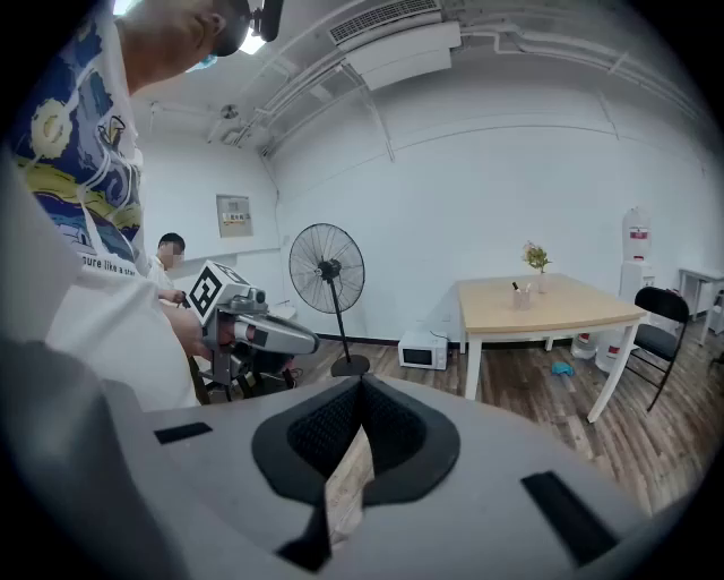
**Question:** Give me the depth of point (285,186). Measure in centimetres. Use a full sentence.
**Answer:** In this image, the depth of point (285,186) is roughly 214.2 centimetres.

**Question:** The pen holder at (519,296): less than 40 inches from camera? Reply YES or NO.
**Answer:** YES.

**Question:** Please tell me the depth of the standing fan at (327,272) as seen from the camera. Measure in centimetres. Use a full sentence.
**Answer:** The standing fan at (327,272) has a depth from the camera of 143.7 centimetres.

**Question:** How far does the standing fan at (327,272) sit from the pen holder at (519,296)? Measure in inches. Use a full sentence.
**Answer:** The real-world distance between the pen holder at (519,296) and the standing fan at (327,272) is approximately 51.8 inches.

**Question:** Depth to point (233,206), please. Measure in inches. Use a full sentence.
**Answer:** From the viewpoint of this photo, point (233,206) is 70.6 inches away.

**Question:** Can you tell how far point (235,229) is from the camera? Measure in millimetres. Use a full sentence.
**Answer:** Point (235,229) appears at a camera distance of 1862 millimetres.

